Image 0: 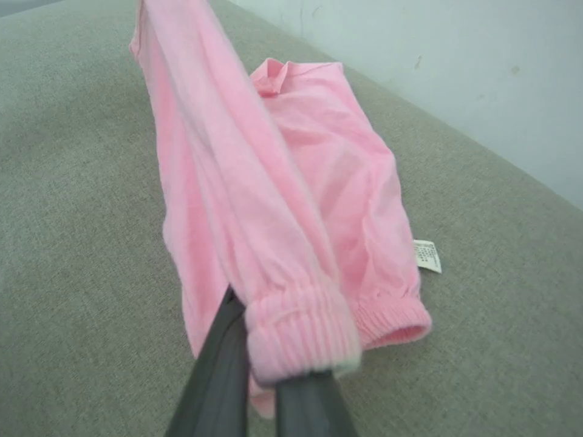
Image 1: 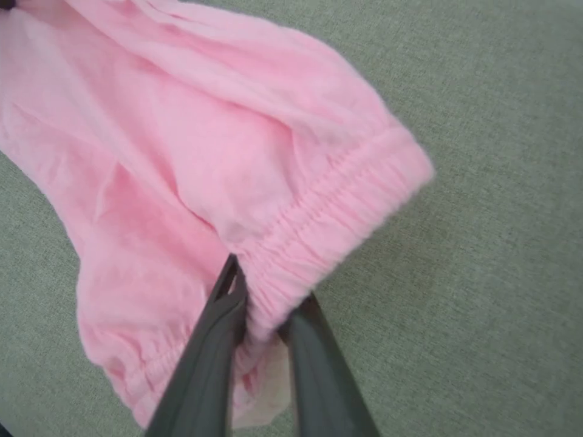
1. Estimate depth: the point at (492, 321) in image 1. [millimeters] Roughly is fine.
166 mm
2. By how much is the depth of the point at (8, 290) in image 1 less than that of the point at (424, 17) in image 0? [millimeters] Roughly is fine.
244 mm
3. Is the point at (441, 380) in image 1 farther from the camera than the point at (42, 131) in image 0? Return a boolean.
False
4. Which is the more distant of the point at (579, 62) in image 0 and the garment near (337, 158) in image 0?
The point at (579, 62) in image 0
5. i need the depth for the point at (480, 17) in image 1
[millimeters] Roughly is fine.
223 mm
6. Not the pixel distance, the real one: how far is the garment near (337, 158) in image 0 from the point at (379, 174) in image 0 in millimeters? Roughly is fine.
35 mm
